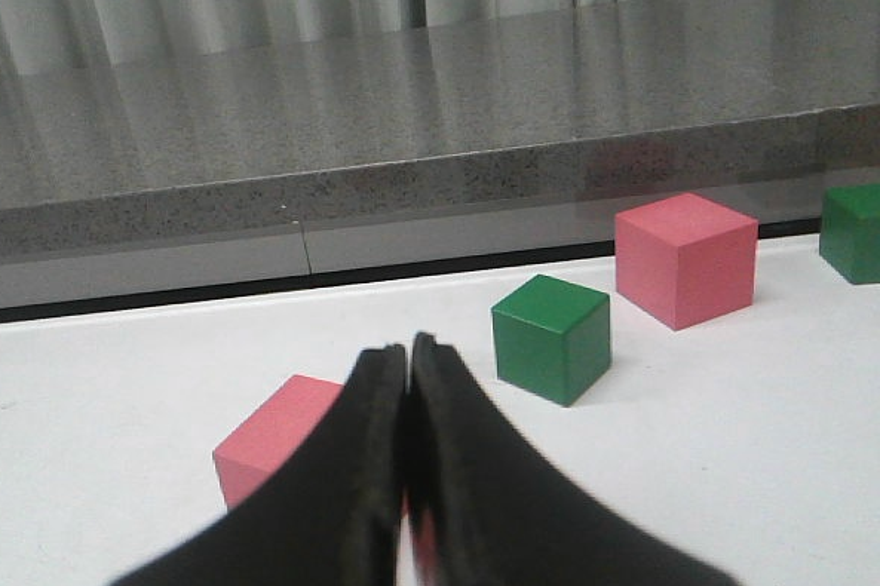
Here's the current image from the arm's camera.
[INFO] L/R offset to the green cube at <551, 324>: 3.2 inches to the right
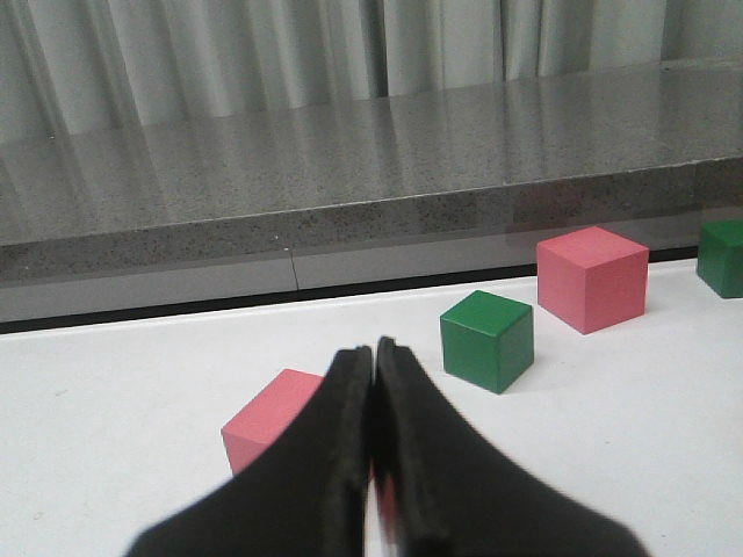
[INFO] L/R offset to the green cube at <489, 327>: 3.3 inches to the right
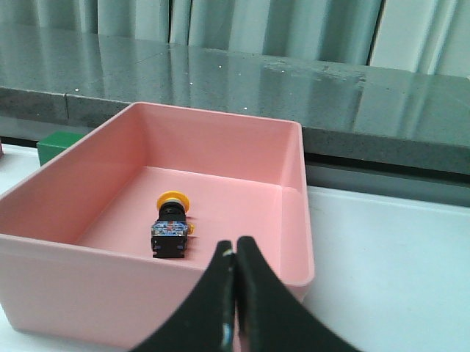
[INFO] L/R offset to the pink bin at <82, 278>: 4.1 inches to the left
